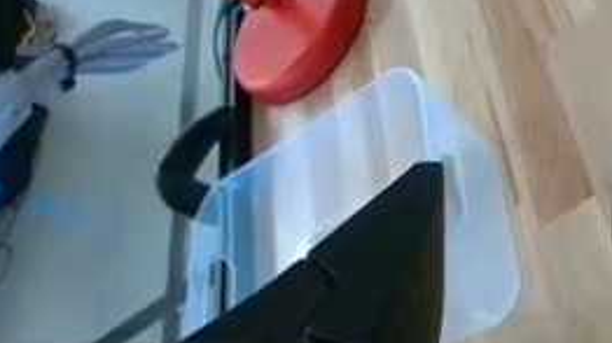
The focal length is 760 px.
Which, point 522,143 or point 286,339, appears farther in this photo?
point 522,143

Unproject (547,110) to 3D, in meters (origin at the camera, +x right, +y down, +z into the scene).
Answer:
(0.147, -0.036, 0.446)

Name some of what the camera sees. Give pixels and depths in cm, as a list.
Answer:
- red lamp (279, 26): 68.8 cm

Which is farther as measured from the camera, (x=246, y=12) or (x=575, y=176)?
(x=246, y=12)

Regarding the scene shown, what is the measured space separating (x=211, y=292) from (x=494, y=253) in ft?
0.62

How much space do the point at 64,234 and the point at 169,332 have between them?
3.571 feet

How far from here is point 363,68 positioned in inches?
24.18

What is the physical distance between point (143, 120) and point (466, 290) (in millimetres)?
2928

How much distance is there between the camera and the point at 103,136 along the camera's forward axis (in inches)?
137.75

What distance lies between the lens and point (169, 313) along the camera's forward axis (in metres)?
2.49

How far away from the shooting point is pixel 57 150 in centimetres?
383.9

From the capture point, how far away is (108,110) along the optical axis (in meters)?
3.58

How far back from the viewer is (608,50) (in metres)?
0.43

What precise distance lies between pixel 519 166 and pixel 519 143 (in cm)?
1.6

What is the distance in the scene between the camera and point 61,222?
134.51 inches

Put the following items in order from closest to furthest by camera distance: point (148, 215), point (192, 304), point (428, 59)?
1. point (192, 304)
2. point (428, 59)
3. point (148, 215)

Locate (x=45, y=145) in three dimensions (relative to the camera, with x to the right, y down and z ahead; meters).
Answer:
(-1.216, -0.139, 3.979)

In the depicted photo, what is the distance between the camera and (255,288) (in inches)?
23.03
